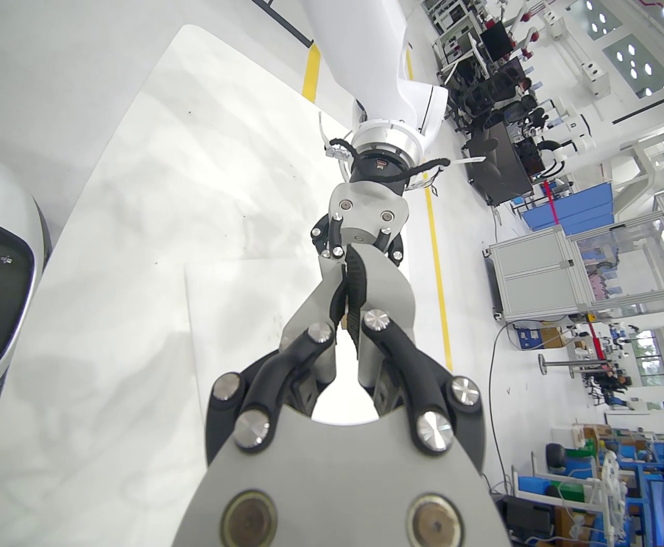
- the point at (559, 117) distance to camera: 3.35 m
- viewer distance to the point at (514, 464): 2.30 m
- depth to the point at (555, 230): 2.74 m
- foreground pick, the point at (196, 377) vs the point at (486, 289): the point at (196, 377)
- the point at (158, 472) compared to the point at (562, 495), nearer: the point at (158, 472)
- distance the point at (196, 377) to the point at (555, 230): 3.64 m
